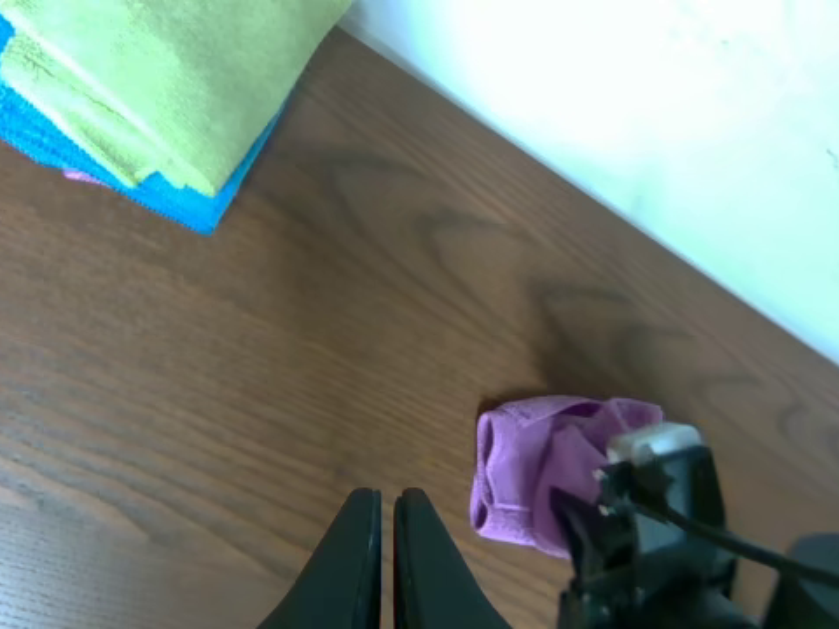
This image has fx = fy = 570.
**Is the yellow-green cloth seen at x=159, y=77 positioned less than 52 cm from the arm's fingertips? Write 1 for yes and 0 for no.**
1

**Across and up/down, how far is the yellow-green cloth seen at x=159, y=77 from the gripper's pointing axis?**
left by 10.1 cm, up by 5.7 cm

